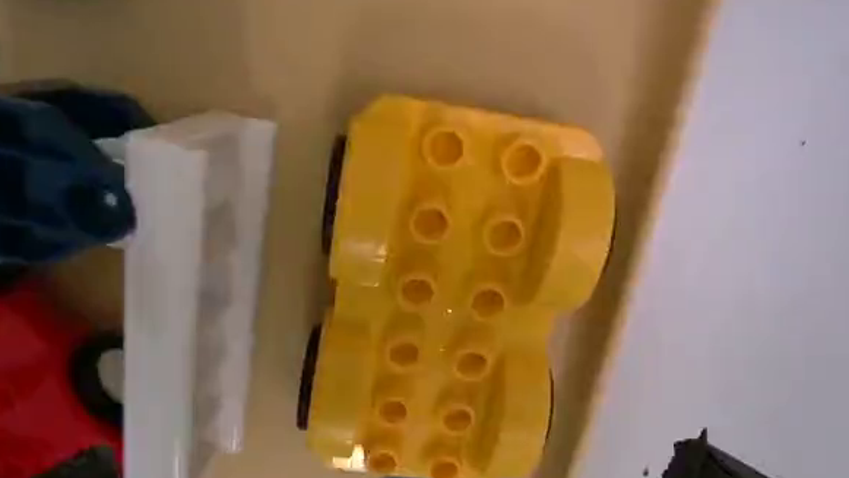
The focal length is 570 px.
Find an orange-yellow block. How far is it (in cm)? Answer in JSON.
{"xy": [477, 212], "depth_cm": 12.2}
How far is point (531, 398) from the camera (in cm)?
13.5
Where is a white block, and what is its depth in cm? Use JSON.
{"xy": [198, 171], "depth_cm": 10.5}
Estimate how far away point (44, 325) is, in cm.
13.6
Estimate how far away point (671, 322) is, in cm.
16.1
